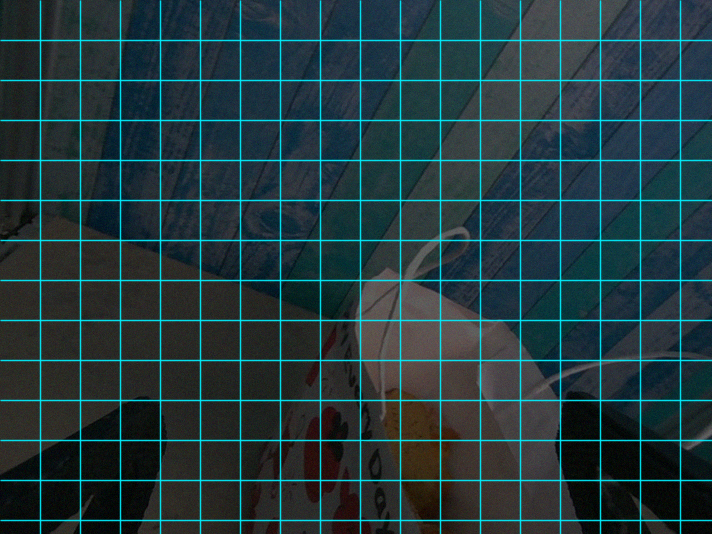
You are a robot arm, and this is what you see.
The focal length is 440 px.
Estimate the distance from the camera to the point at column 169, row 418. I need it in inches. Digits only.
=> 17.3
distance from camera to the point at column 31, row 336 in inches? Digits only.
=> 17.1
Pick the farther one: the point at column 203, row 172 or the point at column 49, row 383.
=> point at column 203, row 172
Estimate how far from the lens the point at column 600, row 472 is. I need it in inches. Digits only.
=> 3.2
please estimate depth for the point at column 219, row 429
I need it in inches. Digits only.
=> 17.9
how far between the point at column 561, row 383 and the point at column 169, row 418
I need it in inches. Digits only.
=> 27.2
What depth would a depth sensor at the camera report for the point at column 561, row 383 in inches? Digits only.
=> 32.1
